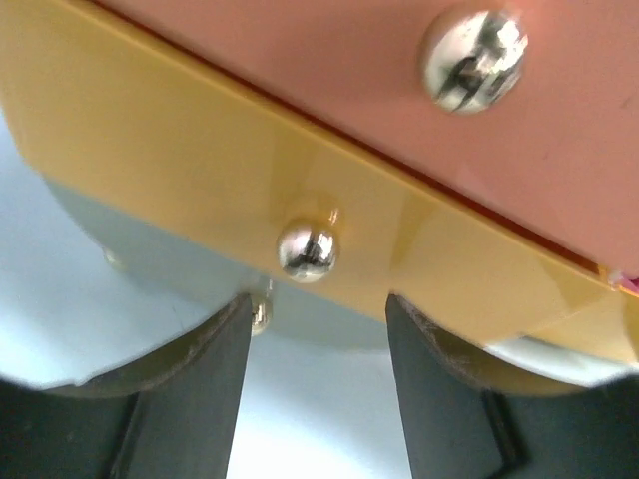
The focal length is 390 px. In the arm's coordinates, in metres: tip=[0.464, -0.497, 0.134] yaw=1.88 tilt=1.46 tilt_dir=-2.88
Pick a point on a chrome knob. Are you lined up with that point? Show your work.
Chrome knob: at (471, 64)
Where the gripper would land if lowered straight down: (247, 361)
Error right in the picture ≈ 0.000 m
Error up in the picture ≈ 0.018 m
Picture right, in the arm's axes = (cos(yaw), sin(yaw)) = (cos(1.88), sin(1.88)) = (-0.304, 0.953)
Picture up, in the arm's axes = (-sin(yaw), cos(yaw)) = (-0.953, -0.304)
Move = error right × picture right + error up × picture up = 0.000 × (-0.304, 0.953) + 0.018 × (-0.953, -0.304) = (-0.017, -0.005) m
Target = tip + move = (0.464, -0.497) + (-0.017, -0.005) = (0.447, -0.502) m
Length of the move = √((-0.017)² + (-0.005)²) = 0.018 m
Lined up (within 0.02 m)? 0.018 < 0.02, so yes
